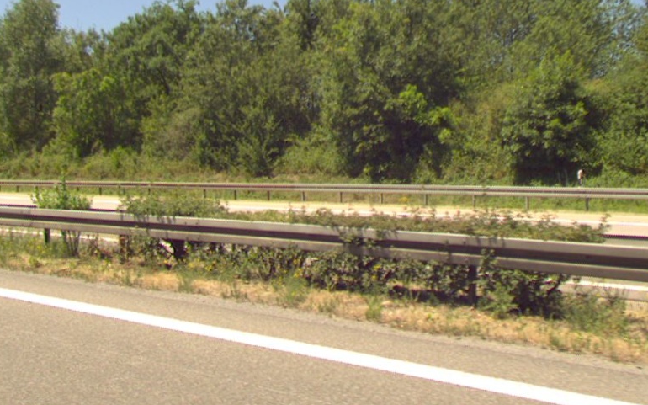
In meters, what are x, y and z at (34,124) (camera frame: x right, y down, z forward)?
(-20.36, -5.34, 58.26)

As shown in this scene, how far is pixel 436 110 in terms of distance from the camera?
35.2 meters

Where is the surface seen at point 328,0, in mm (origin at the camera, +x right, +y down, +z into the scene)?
(263, -12205, 51520)

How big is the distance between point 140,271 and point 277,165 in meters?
29.9

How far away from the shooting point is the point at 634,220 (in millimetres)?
24174

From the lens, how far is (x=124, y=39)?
170 feet

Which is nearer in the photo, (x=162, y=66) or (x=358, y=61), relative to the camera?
(x=358, y=61)

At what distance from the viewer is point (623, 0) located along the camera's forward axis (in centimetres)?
4206

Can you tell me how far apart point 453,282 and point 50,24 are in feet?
176

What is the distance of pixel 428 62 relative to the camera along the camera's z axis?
36613 mm

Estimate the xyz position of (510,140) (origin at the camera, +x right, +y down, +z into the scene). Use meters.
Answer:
(7.25, -2.36, 32.91)

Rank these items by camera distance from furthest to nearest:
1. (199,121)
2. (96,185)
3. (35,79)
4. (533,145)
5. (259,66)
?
(35,79)
(96,185)
(199,121)
(259,66)
(533,145)

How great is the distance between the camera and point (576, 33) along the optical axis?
36.5 metres

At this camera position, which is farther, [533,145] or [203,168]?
[203,168]

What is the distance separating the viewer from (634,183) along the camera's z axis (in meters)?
29.7

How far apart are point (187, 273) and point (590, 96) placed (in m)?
23.3

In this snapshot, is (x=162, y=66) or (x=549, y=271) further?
(x=162, y=66)

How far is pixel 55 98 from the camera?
57.2m

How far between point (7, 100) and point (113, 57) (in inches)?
418

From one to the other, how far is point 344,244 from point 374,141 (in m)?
28.6

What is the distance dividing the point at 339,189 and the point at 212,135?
546 inches

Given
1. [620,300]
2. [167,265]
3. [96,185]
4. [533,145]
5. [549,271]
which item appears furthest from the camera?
[96,185]

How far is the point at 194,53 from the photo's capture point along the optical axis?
52.6 m
